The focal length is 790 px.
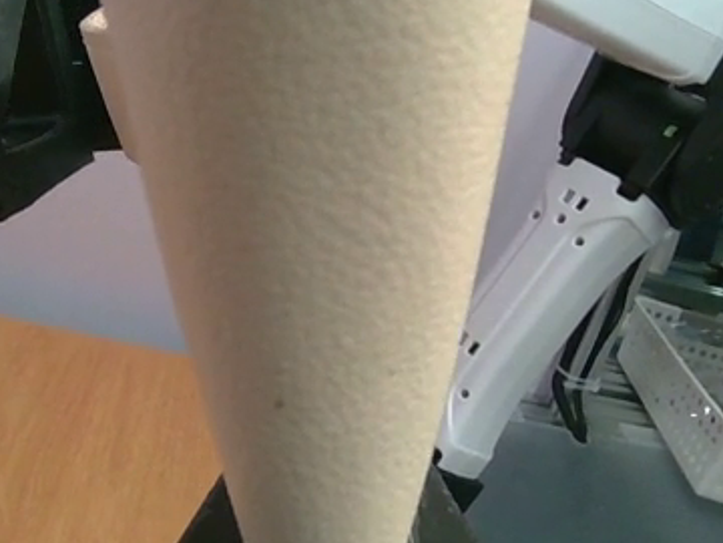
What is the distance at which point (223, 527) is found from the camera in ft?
0.246

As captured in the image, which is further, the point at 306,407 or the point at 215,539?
the point at 215,539

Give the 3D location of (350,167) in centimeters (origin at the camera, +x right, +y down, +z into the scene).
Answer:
(-0.1, -0.5, 4.0)

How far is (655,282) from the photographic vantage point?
1201mm

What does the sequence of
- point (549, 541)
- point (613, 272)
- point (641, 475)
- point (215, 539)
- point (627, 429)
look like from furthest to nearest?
point (627, 429), point (641, 475), point (549, 541), point (613, 272), point (215, 539)

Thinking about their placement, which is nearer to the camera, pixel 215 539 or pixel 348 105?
pixel 348 105

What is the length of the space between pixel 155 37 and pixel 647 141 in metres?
0.429

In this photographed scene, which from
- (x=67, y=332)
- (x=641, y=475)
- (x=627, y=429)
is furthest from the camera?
(x=627, y=429)

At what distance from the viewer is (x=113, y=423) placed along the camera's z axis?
0.635 metres

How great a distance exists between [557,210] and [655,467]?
0.454 meters

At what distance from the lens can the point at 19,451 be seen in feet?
1.894

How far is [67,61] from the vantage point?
0.165m

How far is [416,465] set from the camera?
57mm

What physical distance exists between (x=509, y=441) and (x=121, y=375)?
0.369 meters

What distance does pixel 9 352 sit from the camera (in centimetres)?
67.1

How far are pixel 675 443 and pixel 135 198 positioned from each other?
58.7 centimetres

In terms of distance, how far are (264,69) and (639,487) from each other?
809mm

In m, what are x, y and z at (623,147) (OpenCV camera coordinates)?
(0.145, -0.069, 0.440)

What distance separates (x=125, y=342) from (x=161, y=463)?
161mm

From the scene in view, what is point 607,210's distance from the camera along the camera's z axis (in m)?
0.442

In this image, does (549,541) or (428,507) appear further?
(549,541)

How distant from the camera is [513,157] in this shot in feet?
2.458

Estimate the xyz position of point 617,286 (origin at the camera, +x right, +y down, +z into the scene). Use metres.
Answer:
(0.252, 0.014, 0.791)
